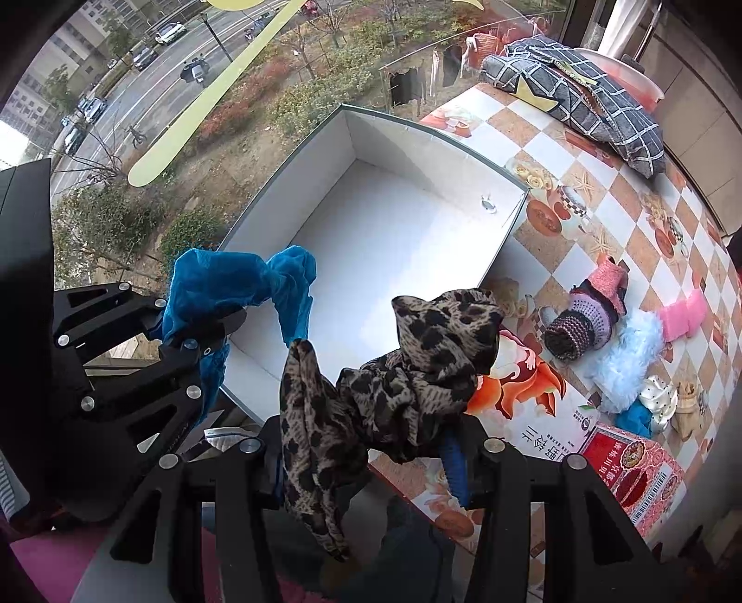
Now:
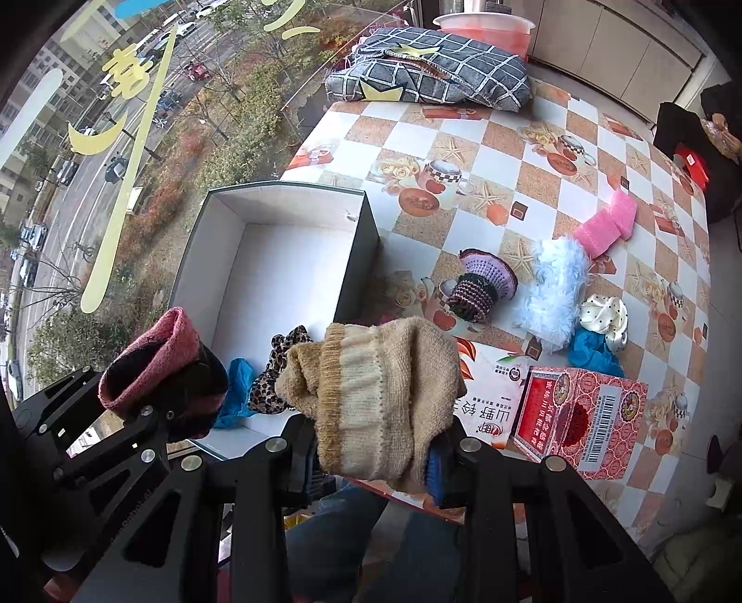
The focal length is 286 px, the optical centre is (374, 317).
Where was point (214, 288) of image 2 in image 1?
[298, 212]
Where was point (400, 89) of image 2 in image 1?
[554, 103]
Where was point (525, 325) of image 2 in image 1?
[598, 379]
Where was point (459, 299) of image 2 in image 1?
[563, 332]
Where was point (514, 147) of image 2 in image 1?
[633, 208]
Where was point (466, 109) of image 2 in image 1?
[602, 151]
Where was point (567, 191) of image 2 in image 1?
[661, 270]
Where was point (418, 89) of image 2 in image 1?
[571, 111]
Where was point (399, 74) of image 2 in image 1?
[560, 89]
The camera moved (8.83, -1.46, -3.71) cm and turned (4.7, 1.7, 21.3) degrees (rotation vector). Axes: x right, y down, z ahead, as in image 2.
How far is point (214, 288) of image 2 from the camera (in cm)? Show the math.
Match in image 1: (298, 212)
Lens distortion: too large to triangulate
Estimated depth ≈ 34.1 cm
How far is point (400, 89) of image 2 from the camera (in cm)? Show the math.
Match in image 1: (554, 103)
Lens distortion: too large to triangulate
Estimated depth ≈ 33.7 cm
